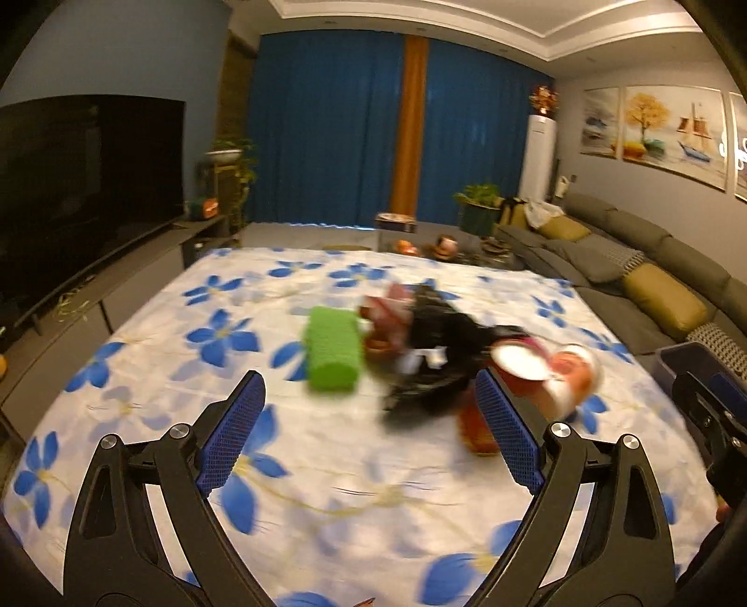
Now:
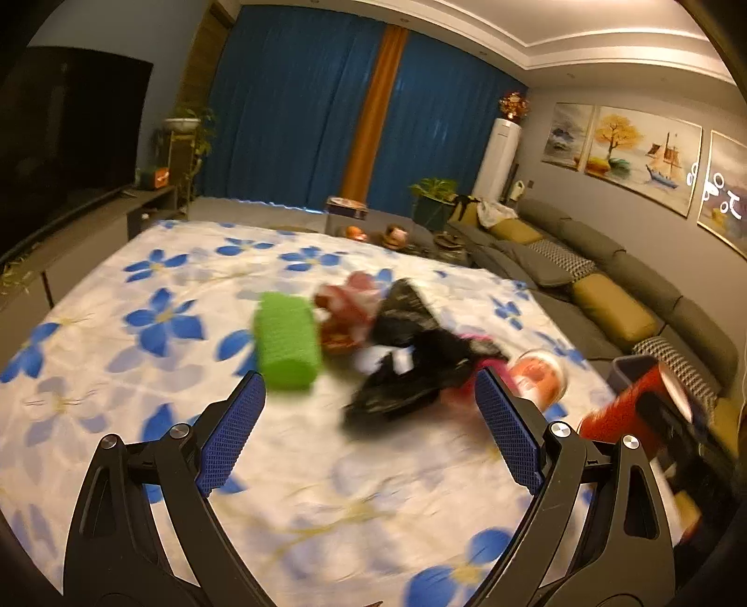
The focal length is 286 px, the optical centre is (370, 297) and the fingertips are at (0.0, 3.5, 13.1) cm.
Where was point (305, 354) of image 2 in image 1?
[348, 359]
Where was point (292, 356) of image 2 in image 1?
[336, 361]
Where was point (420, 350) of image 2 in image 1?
[449, 350]
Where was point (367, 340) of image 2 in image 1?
[405, 344]
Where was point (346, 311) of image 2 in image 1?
[386, 319]
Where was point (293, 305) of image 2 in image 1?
[338, 316]
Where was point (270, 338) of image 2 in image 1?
[317, 347]
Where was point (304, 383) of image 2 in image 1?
[347, 384]
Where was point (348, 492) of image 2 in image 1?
[380, 480]
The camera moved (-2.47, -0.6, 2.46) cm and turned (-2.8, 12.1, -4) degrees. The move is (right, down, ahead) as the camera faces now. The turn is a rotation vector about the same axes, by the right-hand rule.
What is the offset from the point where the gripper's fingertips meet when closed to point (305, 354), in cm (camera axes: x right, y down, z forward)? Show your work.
Match in image 1: (348, 359)
Lens distortion: too large to triangulate
Depth by eye ≈ 22.3 cm
Right of the camera ≈ -5.2 cm
Down from the camera ≈ 4.6 cm
From the fingertips = (right, down, depth) - fingertips = (-5.2, 4.6, 22.3) - (0.0, 3.5, 13.1) = (-5.2, 1.1, 9.2) cm
Between the fingers? no
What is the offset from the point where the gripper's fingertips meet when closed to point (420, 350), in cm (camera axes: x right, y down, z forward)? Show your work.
Match in image 1: (449, 350)
Lens distortion: too large to triangulate
Depth by eye ≈ 22.7 cm
Right of the camera ≈ 4.1 cm
Down from the camera ≈ 4.3 cm
From the fingertips = (right, down, depth) - fingertips = (4.1, 4.3, 22.7) - (0.0, 3.5, 13.1) = (4.1, 0.8, 9.6) cm
Between the fingers? no
